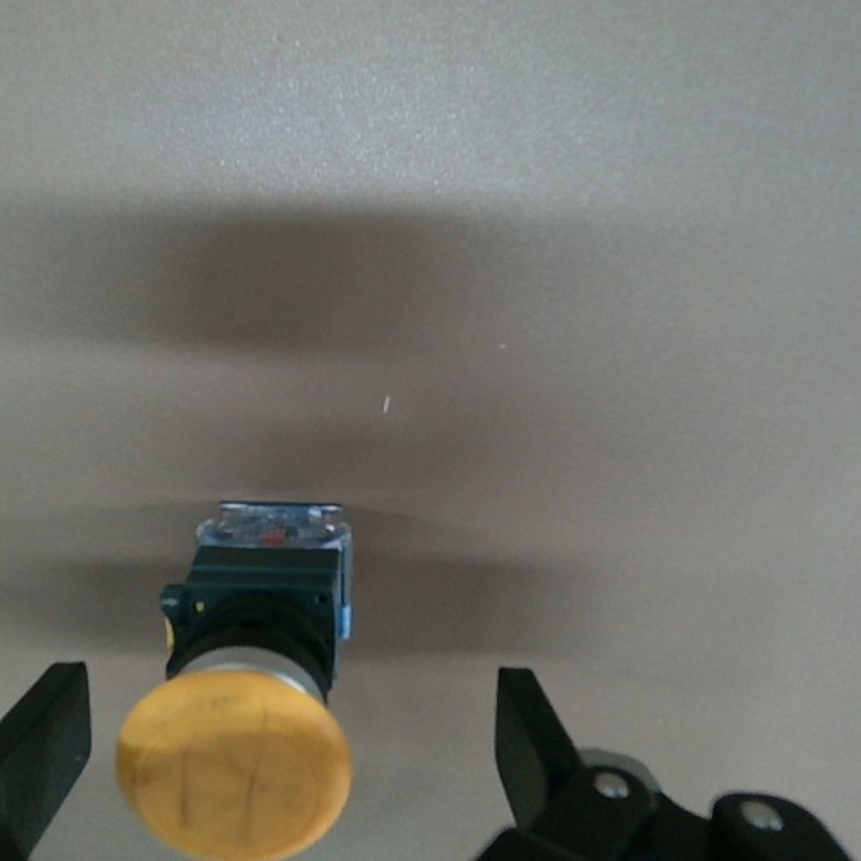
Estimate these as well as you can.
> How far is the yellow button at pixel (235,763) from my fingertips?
~5.5 centimeters
